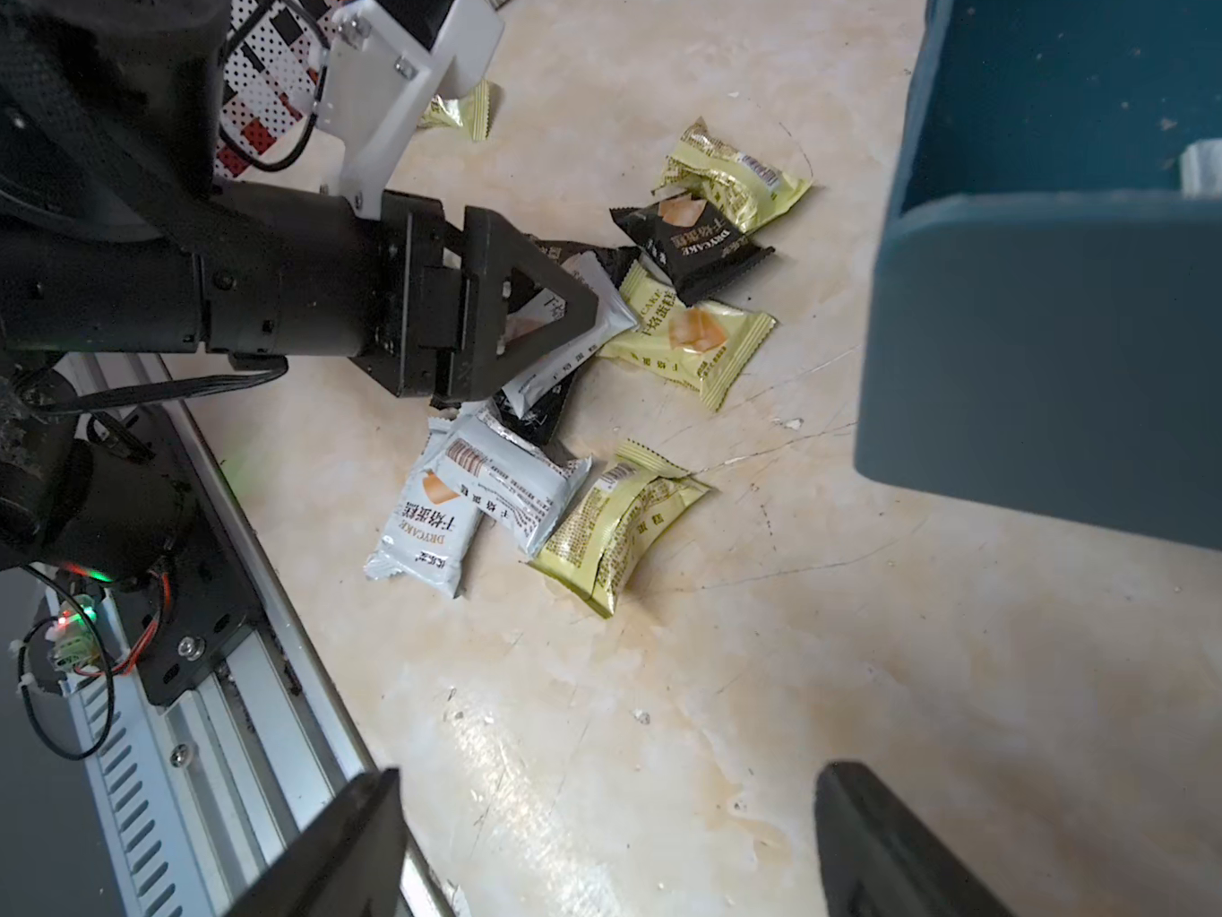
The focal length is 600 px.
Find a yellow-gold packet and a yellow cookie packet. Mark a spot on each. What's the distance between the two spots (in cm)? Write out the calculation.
Yellow-gold packet: pixel (467, 116), depth ~ 43.6 cm
Yellow cookie packet: pixel (753, 192), depth ~ 31.9 cm
Difference in the image plane ~ 20.5 cm
Depth difference = 43.6 - 31.9 = 11.7 cm
Distance = sqrt(difference in the image plane**2 + depth difference**2) = sqrt(20.5**2 + 11.7**2) = 23.6 cm
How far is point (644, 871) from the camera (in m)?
0.24
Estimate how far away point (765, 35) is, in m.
0.40
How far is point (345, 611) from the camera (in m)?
0.32
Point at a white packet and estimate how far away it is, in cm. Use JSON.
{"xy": [431, 523], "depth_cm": 30.9}
